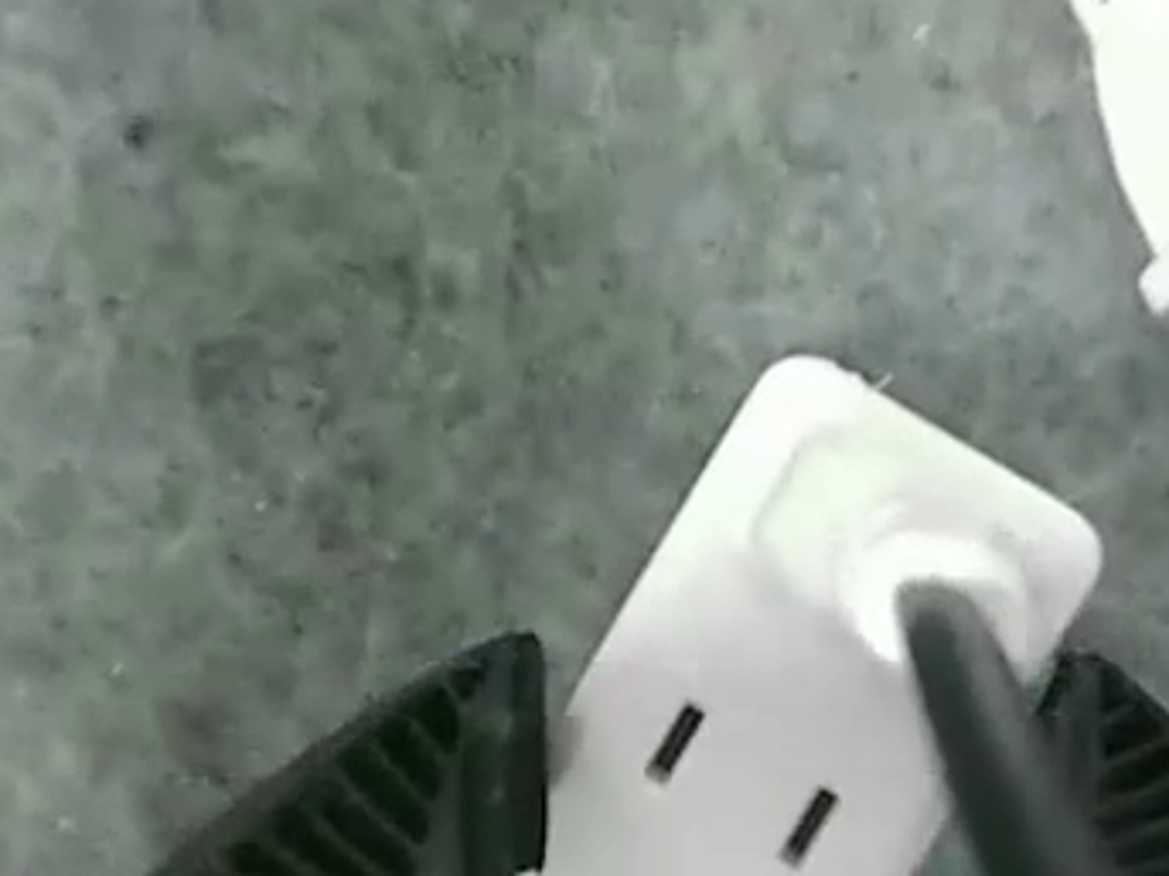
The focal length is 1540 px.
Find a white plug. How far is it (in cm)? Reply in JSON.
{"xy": [748, 768], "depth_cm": 12.4}
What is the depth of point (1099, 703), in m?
0.12
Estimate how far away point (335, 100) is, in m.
0.14
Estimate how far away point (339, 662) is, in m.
0.15
